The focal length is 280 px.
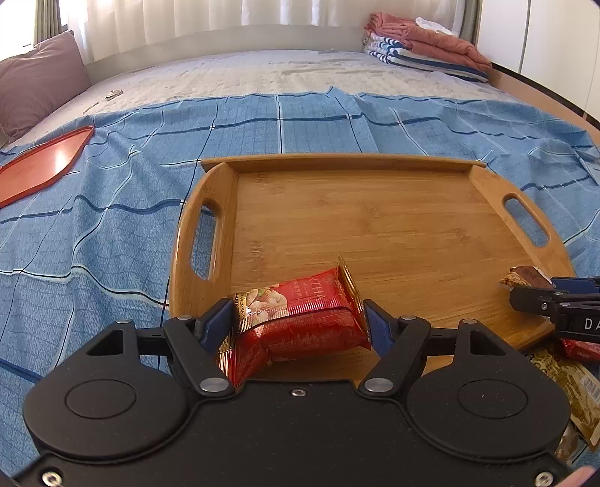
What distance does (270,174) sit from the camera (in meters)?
0.293

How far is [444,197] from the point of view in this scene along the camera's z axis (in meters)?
0.280

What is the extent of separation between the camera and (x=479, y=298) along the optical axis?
18.6 centimetres

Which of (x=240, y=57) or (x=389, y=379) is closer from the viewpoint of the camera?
(x=389, y=379)

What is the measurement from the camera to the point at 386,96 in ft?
1.958

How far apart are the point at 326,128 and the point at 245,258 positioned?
26.2 centimetres

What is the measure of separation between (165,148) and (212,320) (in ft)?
1.102

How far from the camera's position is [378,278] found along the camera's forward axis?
7.96 inches

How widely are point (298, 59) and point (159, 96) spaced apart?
605 mm

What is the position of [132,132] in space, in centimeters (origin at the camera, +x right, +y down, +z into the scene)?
(-29.6, -18.4, 40.9)

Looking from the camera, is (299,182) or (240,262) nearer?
(240,262)

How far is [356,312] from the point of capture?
0.135 m

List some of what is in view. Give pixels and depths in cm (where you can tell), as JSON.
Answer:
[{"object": "bamboo tray", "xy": [375, 210], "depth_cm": 25.8}, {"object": "flat red tray", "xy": [41, 169]}, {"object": "pillow", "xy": [38, 79]}, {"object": "blue checked bedspread", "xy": [94, 244], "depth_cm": 21.0}, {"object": "red snack packet", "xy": [308, 318], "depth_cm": 12.9}]

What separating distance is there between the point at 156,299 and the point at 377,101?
1.904 feet

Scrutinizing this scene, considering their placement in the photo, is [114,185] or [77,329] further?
[114,185]

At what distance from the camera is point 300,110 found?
1.383ft

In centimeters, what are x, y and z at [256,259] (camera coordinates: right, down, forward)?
(-3.3, 1.8, 21.3)

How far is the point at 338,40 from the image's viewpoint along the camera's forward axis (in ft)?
3.900
